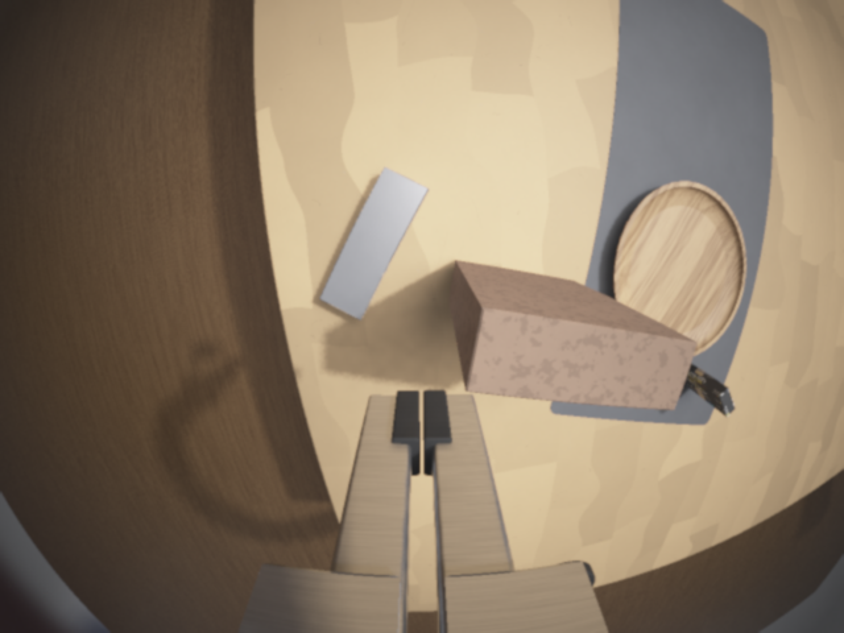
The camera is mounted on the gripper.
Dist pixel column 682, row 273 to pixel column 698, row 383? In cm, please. 10.5
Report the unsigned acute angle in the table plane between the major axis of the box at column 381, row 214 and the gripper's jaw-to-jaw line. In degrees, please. 62
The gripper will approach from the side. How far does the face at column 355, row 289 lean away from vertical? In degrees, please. 90
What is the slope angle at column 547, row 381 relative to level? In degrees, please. 0
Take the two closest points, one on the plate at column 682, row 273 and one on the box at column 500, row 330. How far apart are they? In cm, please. 3.2
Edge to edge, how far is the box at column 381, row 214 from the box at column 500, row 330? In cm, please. 4.3
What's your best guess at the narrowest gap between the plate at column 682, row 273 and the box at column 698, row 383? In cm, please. 1.3
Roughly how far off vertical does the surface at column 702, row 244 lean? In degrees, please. 90
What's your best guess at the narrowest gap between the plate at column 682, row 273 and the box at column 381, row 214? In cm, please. 15.8
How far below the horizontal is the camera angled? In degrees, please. 75
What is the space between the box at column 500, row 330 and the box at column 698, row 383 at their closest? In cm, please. 14.8
